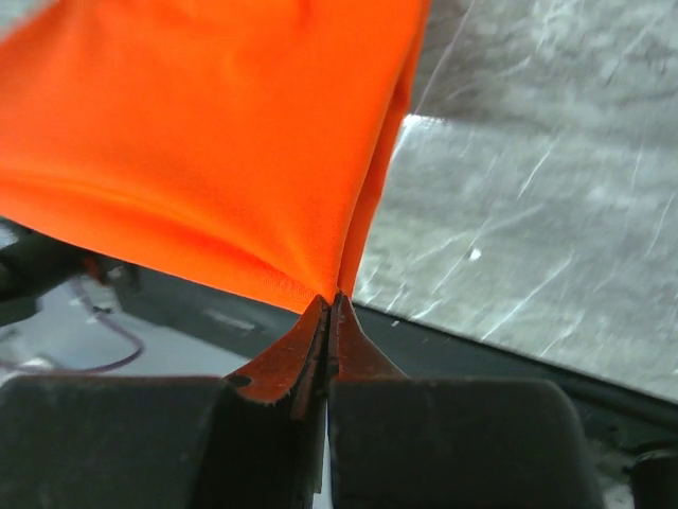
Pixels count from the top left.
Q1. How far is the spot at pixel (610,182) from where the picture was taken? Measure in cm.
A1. It's 22.2cm away.

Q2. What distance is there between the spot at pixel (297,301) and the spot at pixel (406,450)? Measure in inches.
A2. That's roughly 5.1in.

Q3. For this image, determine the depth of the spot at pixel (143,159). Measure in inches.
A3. 8.3in, roughly.

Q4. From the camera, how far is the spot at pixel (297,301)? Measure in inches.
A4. That's 6.3in.

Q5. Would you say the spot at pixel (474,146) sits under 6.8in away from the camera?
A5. no

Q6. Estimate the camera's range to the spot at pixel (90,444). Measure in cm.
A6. It's roughly 3.1cm from the lens.

